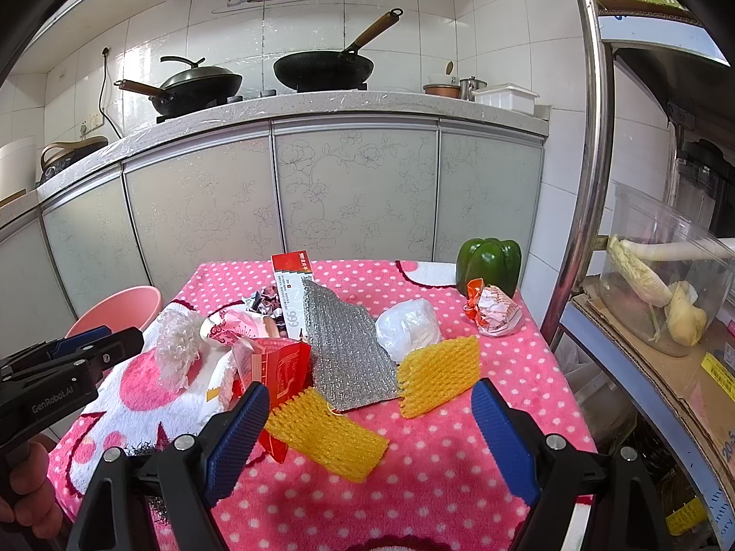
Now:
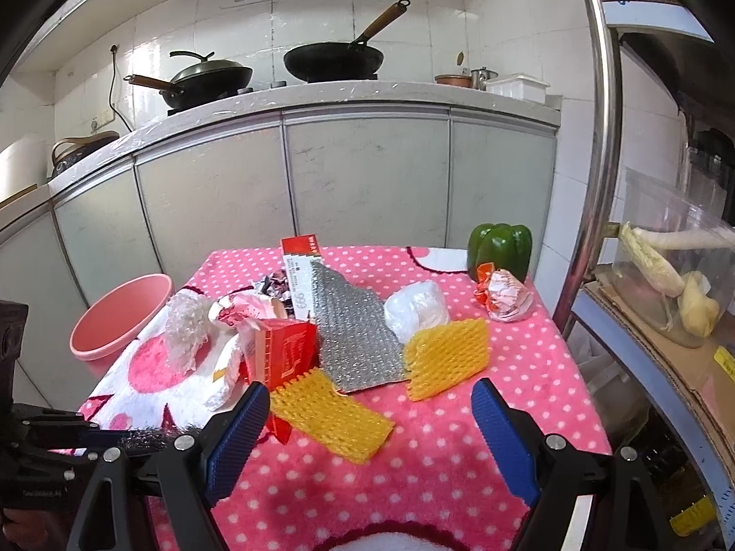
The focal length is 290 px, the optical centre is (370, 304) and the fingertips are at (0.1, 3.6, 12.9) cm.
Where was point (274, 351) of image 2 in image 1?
[269, 373]
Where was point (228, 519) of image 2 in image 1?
[229, 538]
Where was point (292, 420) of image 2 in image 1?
[289, 441]
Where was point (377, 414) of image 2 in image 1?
[372, 432]
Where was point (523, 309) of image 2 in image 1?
[512, 324]
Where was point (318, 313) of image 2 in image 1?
[311, 332]
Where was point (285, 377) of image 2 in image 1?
[280, 398]
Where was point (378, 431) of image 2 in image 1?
[374, 449]
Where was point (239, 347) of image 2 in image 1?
[232, 366]
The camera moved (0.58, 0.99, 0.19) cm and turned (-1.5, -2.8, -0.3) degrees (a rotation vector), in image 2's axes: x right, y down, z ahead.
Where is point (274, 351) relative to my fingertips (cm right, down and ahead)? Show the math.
Same point in image 1: (269, 373)
Lens distortion: too large to triangulate
Estimated depth: about 18.0 cm
Right of the camera: about -6.3 cm
Down from the camera: about 3.1 cm
From the fingertips = (right, down, depth) - fingertips = (-6.3, 3.1, 18.0) - (0.1, 3.6, 12.9) = (-6.4, -0.5, 5.1) cm
Would closing now pinch that exact spot? no
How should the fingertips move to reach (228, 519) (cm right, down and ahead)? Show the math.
Same point in image 1: (229, 538)
Lens distortion: too large to triangulate
Estimated depth: about 13.1 cm
Right of the camera: about -9.2 cm
Down from the camera: about 14.0 cm
From the fingertips = (right, down, depth) - fingertips = (-9.2, 14.0, 13.1) - (0.1, 3.6, 12.9) = (-9.3, 10.4, 0.2) cm
Would closing now pinch that exact spot? no
